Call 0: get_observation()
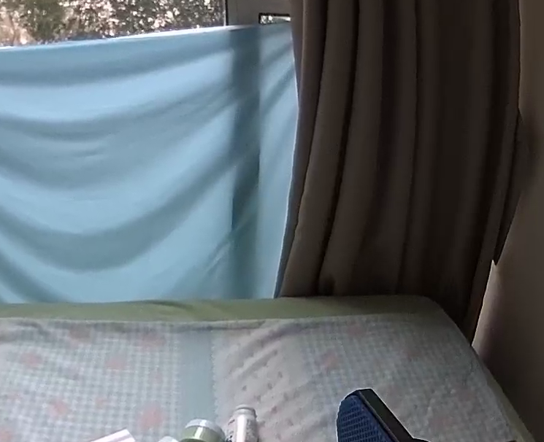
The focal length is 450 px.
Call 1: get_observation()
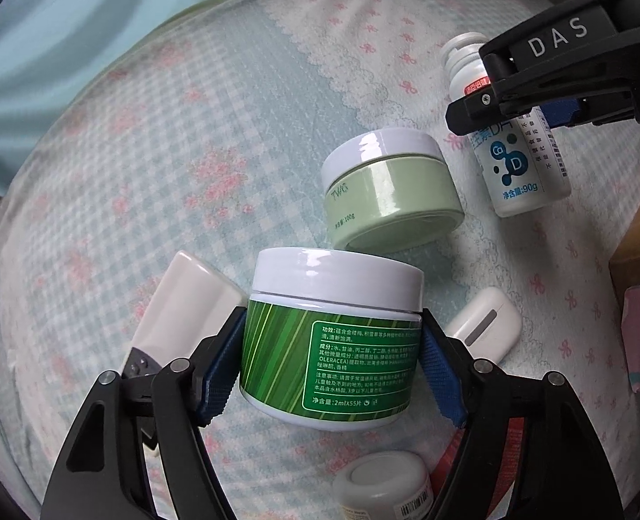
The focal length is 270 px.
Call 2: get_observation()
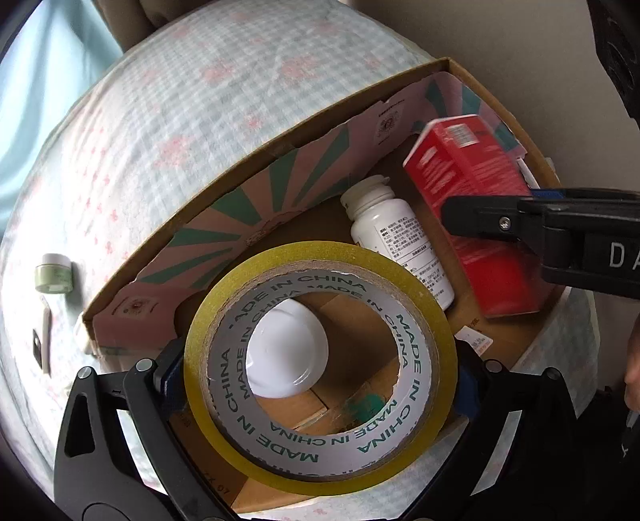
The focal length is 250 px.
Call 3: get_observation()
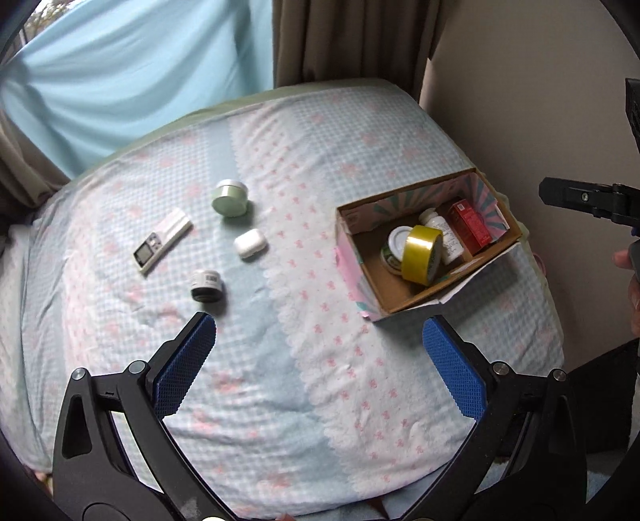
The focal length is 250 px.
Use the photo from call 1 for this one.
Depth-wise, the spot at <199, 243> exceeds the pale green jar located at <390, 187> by 6.8 cm.
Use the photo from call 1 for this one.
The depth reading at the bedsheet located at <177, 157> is 18.8 cm.
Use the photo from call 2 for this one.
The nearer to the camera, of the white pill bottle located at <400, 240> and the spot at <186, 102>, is the white pill bottle located at <400, 240>.
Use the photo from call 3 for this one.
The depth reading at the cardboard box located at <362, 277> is 33.5 cm.
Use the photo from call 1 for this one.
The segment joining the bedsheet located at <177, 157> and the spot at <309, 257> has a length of 17.0 cm.
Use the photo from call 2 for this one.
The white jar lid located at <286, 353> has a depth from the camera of 14.0 cm.
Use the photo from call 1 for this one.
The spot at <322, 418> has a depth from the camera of 7.9 cm.
